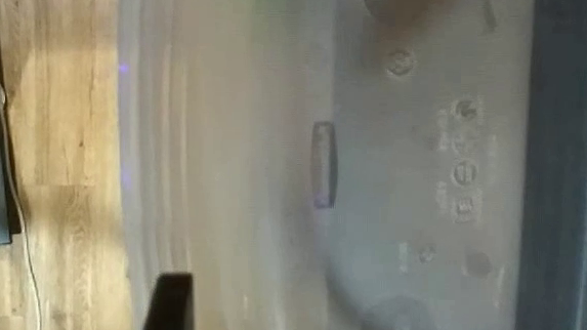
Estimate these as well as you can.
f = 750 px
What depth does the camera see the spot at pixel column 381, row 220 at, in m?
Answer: 0.244 m
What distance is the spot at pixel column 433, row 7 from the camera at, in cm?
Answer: 24.4 cm
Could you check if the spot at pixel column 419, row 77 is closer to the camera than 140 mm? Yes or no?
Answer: No
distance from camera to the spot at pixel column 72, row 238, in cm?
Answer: 180.2 cm
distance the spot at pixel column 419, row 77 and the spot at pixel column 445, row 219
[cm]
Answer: 4.6 cm
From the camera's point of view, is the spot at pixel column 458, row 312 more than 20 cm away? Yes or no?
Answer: Yes
